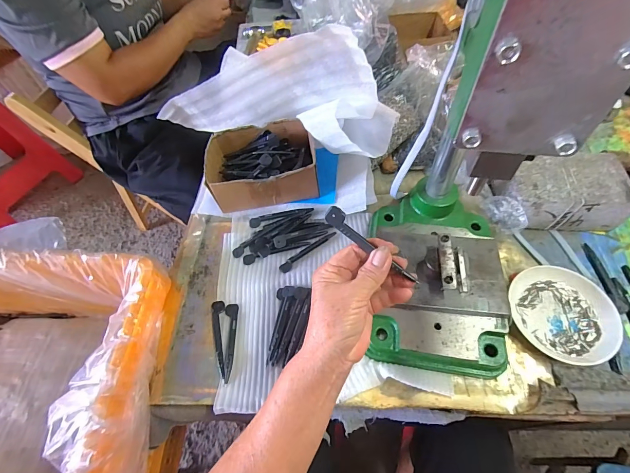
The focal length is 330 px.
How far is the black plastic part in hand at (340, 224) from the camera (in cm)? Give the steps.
Edges: (330, 206), (413, 282)
Real size ~ 10.0 cm
Size in pixels = sqrt((413 - 330)**2 + (282 - 206)**2) = 113 px
Distance = focal length * real size / size in pixels = 330 * 10.0 / 113 = 29.2 cm
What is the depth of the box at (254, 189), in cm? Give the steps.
Edges: (204, 176), (314, 156)
Real size ~ 18.2 cm
Size in pixels = sqrt((314 - 204)**2 + (176 - 156)**2) = 112 px
Distance = focal length * real size / size in pixels = 330 * 18.2 / 112 = 53.6 cm
